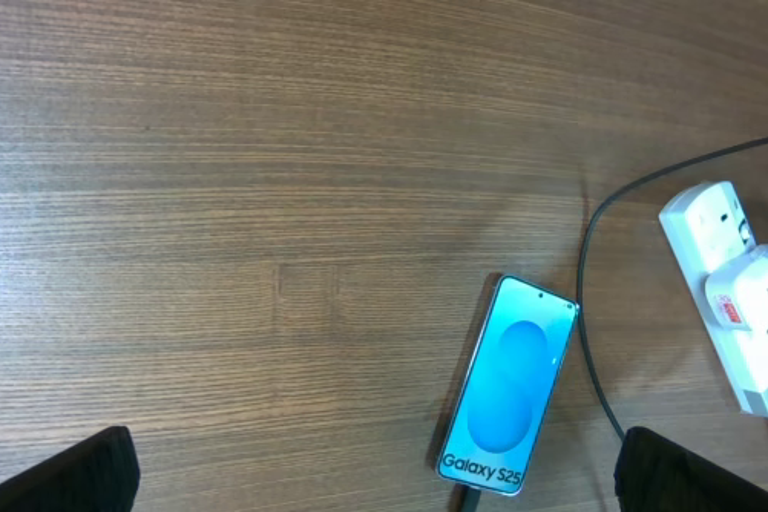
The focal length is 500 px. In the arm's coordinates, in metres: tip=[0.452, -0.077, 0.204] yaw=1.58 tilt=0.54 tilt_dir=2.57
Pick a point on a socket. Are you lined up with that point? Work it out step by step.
Socket: at (704, 216)
Going straight down, the gripper lands at: (270, 327)
Offset right in the picture ~ 0.320 m
Offset up in the picture ~ 0.078 m
Picture right, in the arm's axes = (cos(yaw), sin(yaw)) = (cos(1.58), sin(1.58)) = (-0.009, 1.000)
Picture up, in the arm's axes = (-sin(yaw), cos(yaw)) = (-1.000, -0.009)
Move = offset right * picture right + offset up * picture up = 0.320 * (-0.009, 1.000) + 0.078 * (-1.000, -0.009) = (-0.081, 0.319) m
New position = tip + move = (0.452, -0.077) + (-0.081, 0.319) = (0.371, 0.242) m
Distance to move = sqrt((-0.081)**2 + 0.319**2) = 0.329 m
Lined up (within 0.02 m)? 0.329 >= 0.02, so no
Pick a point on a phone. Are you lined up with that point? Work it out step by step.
Phone: at (520, 350)
Going straight down, the gripper lands at: (270, 327)
Offset right in the picture ~ 0.171 m
Offset up in the picture ~ -0.020 m
Picture right, in the arm's axes = (cos(yaw), sin(yaw)) = (cos(1.58), sin(1.58)) = (-0.009, 1.000)
Picture up, in the arm's axes = (-sin(yaw), cos(yaw)) = (-1.000, -0.009)
Move = offset right * picture right + offset up * picture up = 0.171 * (-0.009, 1.000) + (-0.020) * (-1.000, -0.009) = (0.018, 0.171) m
New position = tip + move = (0.452, -0.077) + (0.018, 0.171) = (0.470, 0.094) m
Distance to move = sqrt(0.018**2 + 0.171**2) = 0.172 m
Lined up (within 0.02 m)? 0.172 >= 0.02, so no
